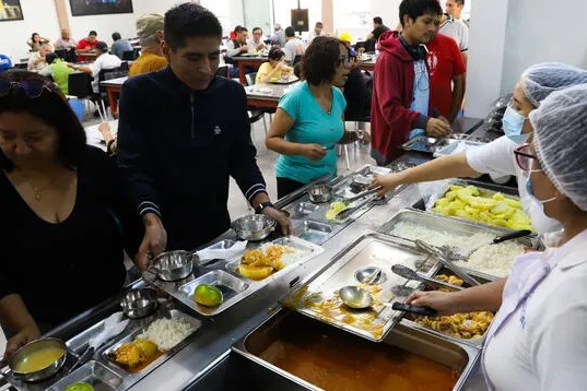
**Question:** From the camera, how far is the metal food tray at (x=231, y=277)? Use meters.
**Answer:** Roughly 1.264m.

